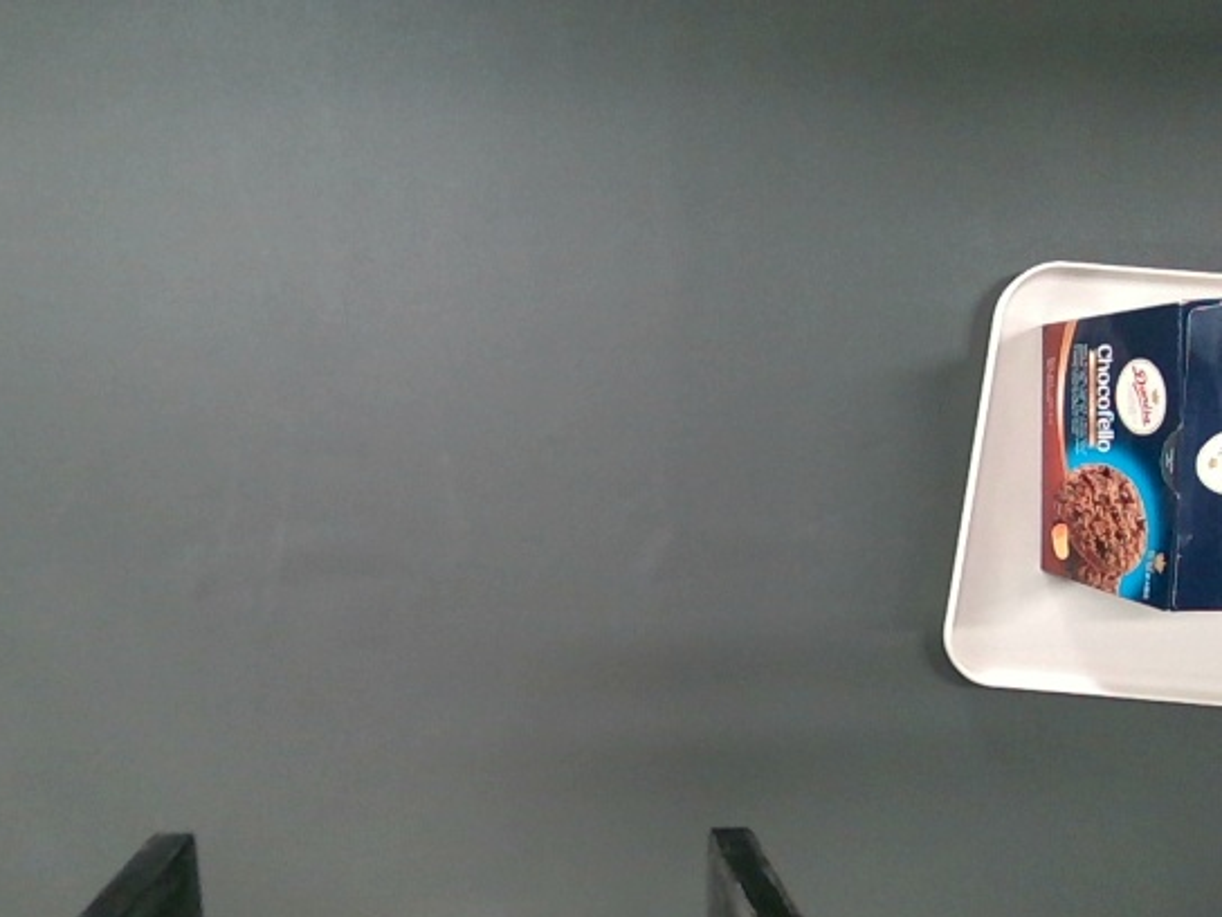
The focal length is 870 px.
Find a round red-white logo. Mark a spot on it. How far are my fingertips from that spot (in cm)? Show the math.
Where the fingertips would meet: pixel (444, 830), depth ≈ 16.3 cm
Round red-white logo: pixel (1140, 394), depth ≈ 44.6 cm
Ahead = object depth - fingertip depth = 44.6 - 16.3 = 28.3 cm
Right of the fingertips ≈ 33.7 cm
Down from the fingertips ≈ -13.3 cm
Straight-line distance = √(ahead² + right² + down²) = √(28.3² + 33.7² + (-13.3)²) = 46.0 cm
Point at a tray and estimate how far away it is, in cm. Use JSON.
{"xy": [1025, 628], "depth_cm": 56.5}
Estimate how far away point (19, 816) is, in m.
0.610
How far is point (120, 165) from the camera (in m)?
0.537
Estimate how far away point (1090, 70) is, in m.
0.512
